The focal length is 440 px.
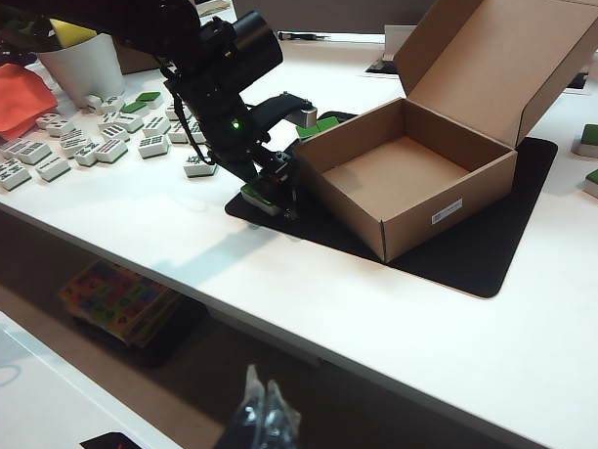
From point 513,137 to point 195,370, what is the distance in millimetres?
1155

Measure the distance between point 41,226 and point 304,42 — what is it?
2.269 feet

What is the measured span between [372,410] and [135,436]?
0.909 m

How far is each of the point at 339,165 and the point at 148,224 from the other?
11.09 inches

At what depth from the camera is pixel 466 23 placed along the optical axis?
1.987 feet

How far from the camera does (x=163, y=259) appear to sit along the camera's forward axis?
0.564 meters

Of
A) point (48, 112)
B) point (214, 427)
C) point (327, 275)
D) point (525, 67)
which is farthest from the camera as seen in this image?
point (214, 427)

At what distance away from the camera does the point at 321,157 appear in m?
0.609

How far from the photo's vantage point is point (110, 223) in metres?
0.644

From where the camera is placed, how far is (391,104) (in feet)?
2.030

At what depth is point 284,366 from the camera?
131.2 centimetres

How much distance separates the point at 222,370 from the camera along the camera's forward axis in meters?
1.338

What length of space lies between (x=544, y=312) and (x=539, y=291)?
2.5 centimetres

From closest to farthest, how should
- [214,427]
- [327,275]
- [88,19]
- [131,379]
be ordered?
[88,19] → [327,275] → [214,427] → [131,379]

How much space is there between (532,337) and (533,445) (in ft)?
0.304

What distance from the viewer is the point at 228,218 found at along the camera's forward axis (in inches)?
23.67

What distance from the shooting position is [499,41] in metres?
0.561

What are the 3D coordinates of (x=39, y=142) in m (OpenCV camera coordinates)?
(-0.514, -0.163, 0.892)

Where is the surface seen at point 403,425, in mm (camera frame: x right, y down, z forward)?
(263, 506, 1127)

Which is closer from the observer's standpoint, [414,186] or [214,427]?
[414,186]

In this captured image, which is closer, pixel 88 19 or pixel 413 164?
pixel 88 19

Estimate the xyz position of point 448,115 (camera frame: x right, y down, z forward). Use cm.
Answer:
(19.4, -14.0, 57.2)

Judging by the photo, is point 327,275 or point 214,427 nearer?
point 327,275
